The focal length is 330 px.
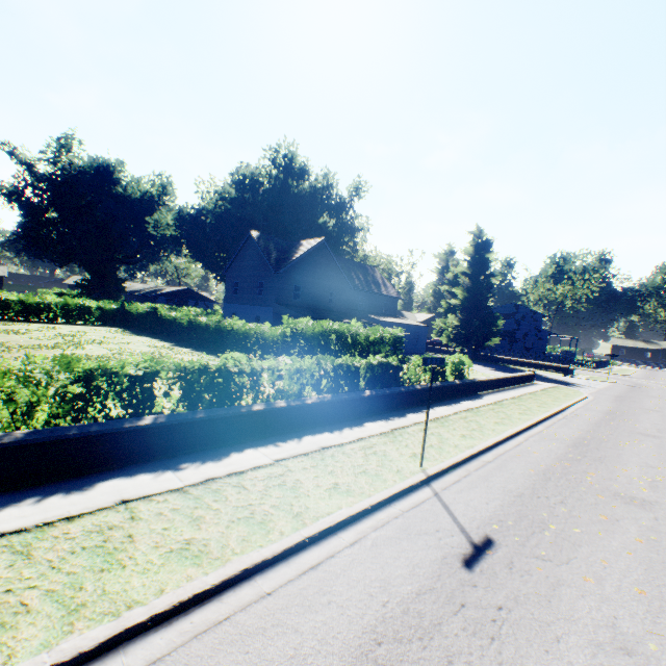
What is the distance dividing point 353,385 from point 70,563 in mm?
8447

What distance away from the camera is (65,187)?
5622 cm

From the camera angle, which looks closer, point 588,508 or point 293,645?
point 293,645

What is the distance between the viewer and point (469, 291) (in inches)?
1574

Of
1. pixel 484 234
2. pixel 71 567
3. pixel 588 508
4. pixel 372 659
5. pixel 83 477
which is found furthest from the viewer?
pixel 484 234

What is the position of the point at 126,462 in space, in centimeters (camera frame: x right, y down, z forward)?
(-371, 233, 598)

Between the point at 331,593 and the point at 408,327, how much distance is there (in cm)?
3683

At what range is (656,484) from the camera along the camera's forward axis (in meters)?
7.92

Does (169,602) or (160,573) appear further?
(160,573)

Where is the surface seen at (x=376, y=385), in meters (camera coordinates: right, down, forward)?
(1.58, 1.92, 12.15)

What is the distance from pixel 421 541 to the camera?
4.86 m

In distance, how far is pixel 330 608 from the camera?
3.57 m

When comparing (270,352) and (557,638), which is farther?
(270,352)

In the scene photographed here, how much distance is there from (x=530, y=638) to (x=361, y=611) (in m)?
1.75

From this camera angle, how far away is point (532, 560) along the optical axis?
4695mm

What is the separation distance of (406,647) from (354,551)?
1.36m

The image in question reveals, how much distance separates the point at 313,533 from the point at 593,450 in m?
9.83

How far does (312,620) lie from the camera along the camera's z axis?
3.40 meters

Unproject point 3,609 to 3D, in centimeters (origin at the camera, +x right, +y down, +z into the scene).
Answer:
(-302, 253, 305)

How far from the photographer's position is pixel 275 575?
12.9 ft

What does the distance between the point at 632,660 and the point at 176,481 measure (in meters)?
6.09

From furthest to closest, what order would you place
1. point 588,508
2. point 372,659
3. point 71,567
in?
point 588,508, point 71,567, point 372,659

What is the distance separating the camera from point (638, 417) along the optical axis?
15773 millimetres
